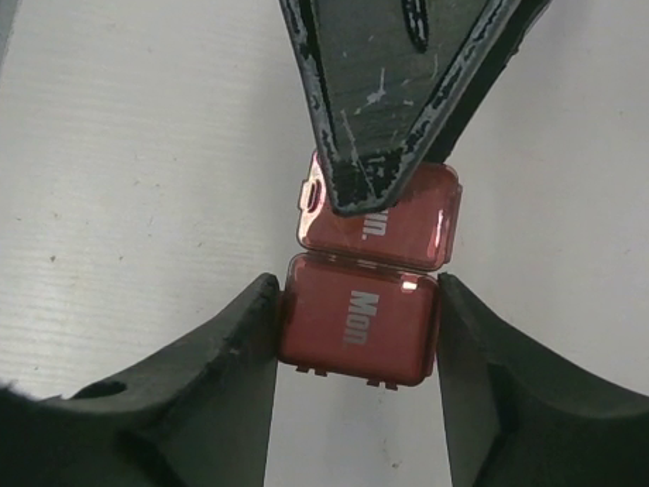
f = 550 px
How far is the spot at x=570, y=187 from where the picture was taken? Give it in cm. Roughly is fine. Number only.
30

How far is the spot at x=203, y=239 from where the picture was taken? Give it in cm. Roughly is fine. Number only.
27

How far is the spot at x=76, y=20 from where the picture was taken? Give it in cm. Roughly is fine. Number only.
27

How far is the spot at x=512, y=291 from where the picture was taken? Give it in cm. Roughly is fine. Number only.
29

